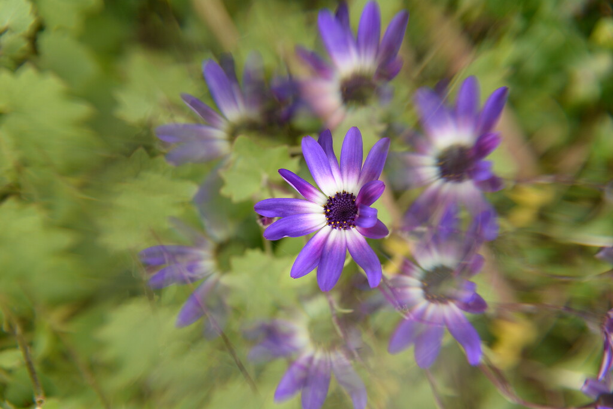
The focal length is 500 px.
1. depth from camera for the daisy-like flower head at [333, 208]
Measure in cm. Return JSON.
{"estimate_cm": 15.4}
2. depth from camera for the flower disc florets at [340, 210]
Measure in cm. Return JSON.
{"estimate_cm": 15.2}
3. depth from camera for the purple petal at [187, 133]
Measure in cm. Return JSON.
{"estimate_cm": 18.0}
4. depth from camera for the narrow pointed petal at [285, 207]
Measure in cm. Return JSON.
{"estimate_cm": 14.3}
5. depth from camera for the surface at [295, 3]
Measure in cm. Return JSON.
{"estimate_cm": 22.6}
